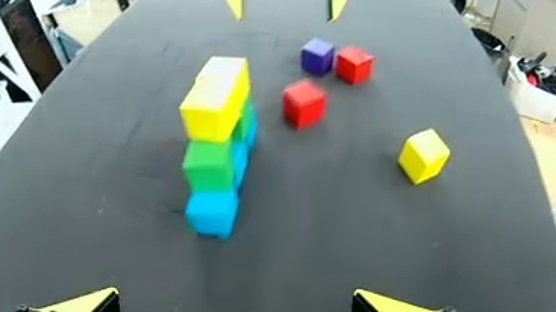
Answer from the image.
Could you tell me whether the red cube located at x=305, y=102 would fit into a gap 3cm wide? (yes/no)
no
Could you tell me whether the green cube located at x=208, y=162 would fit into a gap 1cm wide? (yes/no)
no
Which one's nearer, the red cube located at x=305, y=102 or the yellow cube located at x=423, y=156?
the yellow cube
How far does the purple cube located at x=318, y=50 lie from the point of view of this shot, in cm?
~34cm
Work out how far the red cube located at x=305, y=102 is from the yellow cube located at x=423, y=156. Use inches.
~5in
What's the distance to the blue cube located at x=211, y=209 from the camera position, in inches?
~9in
